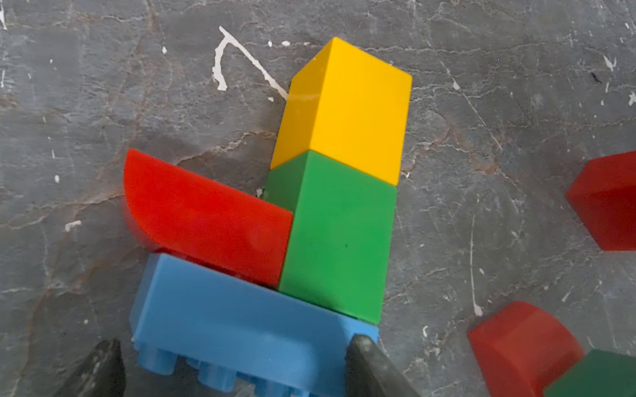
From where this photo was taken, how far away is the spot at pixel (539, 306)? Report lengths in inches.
About 7.7 inches.
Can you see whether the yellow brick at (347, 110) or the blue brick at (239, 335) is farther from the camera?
The yellow brick, I'd say.
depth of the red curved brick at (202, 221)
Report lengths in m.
Close to 0.093 metres.
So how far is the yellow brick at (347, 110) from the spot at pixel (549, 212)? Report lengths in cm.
roughly 13.6 centimetres
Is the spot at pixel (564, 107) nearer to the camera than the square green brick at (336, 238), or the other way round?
It's the square green brick at (336, 238).
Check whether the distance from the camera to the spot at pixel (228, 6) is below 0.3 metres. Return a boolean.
true
